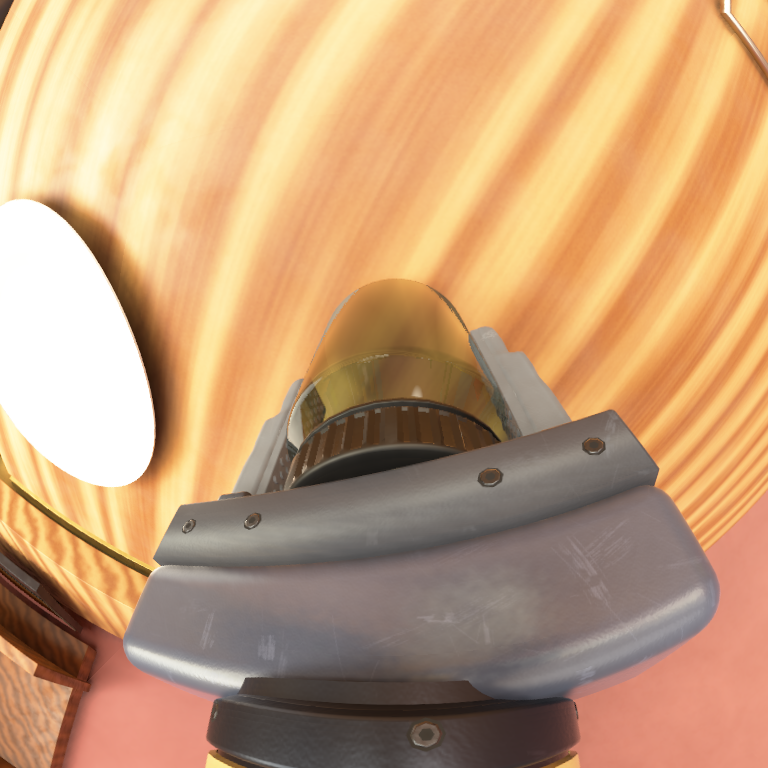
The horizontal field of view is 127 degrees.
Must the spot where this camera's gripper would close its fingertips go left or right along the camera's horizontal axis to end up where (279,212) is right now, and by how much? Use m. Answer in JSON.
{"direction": "left", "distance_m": 0.056}

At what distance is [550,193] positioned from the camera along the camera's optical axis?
142mm

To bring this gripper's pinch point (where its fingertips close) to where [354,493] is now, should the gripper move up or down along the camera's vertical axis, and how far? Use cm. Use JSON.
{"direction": "down", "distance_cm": 2.7}

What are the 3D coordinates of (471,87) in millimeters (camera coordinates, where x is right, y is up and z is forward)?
(41, 140, 117)

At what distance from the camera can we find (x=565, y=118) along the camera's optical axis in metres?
0.120

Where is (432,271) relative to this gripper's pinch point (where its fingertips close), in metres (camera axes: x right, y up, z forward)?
(0.020, 0.051, 0.011)

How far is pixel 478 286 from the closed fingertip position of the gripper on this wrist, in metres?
0.065

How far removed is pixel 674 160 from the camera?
0.395ft

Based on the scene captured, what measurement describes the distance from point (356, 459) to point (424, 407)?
22mm

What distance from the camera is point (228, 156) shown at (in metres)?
0.135

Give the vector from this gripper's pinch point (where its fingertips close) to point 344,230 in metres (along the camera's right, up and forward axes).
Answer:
(-0.024, 0.070, 0.001)

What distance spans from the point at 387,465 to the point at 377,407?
1.6 centimetres

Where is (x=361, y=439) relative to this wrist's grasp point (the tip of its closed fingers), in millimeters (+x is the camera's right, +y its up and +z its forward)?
(-9, -17, -84)

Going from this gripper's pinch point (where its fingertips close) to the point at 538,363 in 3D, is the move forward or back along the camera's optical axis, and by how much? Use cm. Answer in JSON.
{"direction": "forward", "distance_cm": 3.7}

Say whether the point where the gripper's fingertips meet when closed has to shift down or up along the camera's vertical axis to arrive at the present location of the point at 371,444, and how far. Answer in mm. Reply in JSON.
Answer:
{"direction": "down", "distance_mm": 18}

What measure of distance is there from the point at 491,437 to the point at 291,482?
0.160 ft

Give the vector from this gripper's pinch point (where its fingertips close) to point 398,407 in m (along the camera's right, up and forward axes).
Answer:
(-0.001, -0.011, -0.077)

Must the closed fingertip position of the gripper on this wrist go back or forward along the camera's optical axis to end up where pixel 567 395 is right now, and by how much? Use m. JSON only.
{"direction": "forward", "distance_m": 0.048}

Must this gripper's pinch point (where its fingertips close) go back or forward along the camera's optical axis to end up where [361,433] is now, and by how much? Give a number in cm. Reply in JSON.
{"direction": "back", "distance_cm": 8.2}

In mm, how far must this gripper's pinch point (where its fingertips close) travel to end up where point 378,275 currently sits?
52
